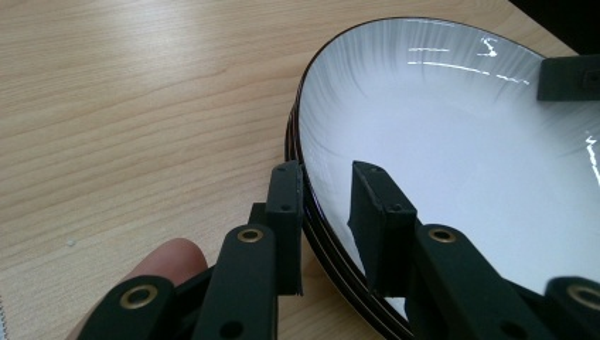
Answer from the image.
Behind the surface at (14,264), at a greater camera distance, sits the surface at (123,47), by 6.8cm.
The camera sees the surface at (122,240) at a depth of 12.8cm.
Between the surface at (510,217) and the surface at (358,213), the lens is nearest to the surface at (358,213).
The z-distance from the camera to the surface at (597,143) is 17.2cm.
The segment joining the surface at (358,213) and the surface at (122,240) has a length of 10.1cm.
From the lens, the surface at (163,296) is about 5.5cm away.
